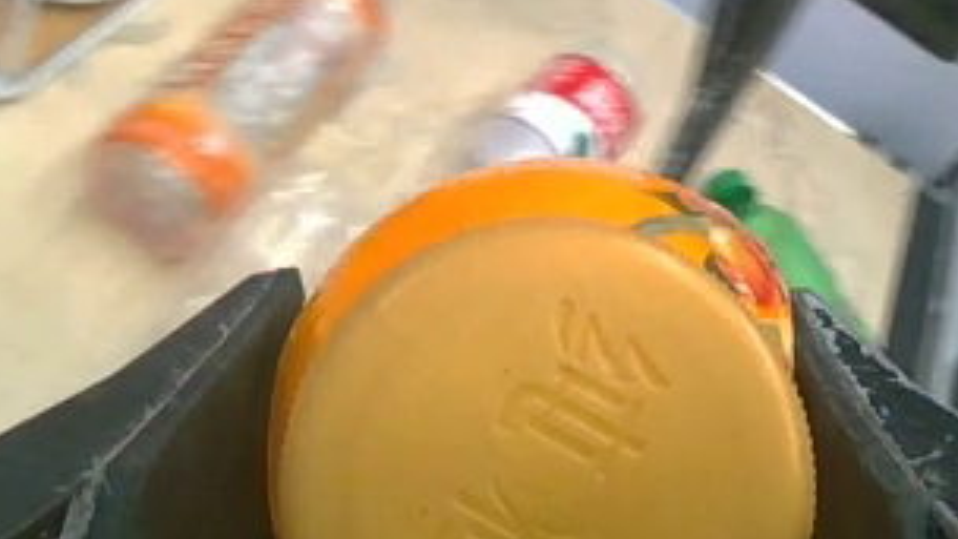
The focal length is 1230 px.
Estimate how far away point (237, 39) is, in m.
0.575
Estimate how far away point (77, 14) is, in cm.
59.4
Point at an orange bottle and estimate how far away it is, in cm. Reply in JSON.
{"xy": [178, 162], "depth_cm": 51.2}
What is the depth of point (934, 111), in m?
0.903
